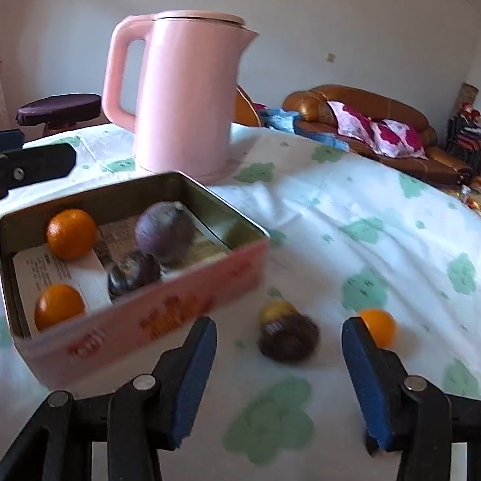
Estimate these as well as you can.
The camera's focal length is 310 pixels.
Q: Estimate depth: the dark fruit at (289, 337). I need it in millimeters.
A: 181 mm.
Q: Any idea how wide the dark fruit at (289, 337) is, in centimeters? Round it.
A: 4 cm.
